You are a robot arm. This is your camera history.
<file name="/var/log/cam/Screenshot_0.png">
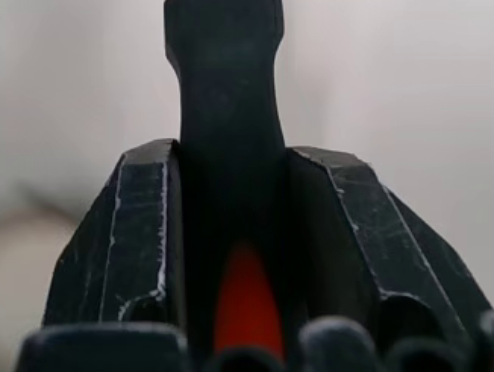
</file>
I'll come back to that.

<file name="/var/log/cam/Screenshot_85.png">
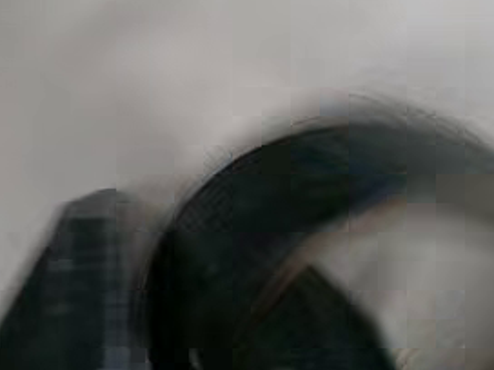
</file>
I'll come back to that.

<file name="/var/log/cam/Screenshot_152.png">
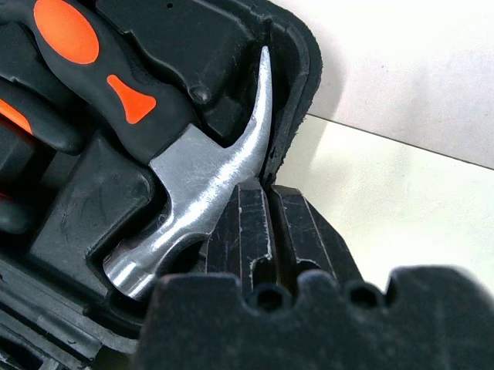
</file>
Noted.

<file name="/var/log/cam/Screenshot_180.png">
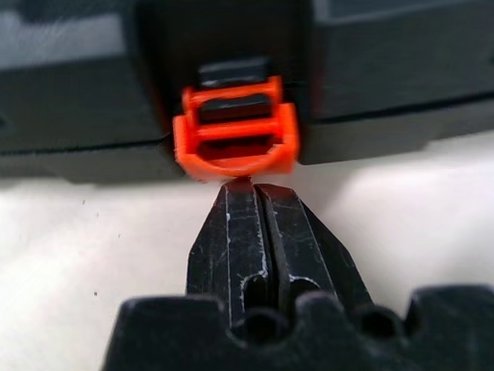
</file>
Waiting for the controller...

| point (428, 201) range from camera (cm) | 11.2 |
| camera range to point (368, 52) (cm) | 6.9 |
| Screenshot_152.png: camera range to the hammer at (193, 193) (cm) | 11.1 |
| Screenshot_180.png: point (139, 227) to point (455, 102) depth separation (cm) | 3.3 |
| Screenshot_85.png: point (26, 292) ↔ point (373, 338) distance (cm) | 3.7 |
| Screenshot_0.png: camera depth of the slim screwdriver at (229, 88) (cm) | 9.9 |
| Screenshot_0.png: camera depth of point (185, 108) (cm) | 10.0 |
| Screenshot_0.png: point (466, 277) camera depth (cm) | 6.9 |
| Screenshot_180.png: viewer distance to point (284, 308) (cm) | 6.5 |
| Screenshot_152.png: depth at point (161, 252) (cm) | 11.0 |
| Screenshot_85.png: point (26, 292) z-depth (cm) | 7.8 |
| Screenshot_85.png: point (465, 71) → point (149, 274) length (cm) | 5.2 |
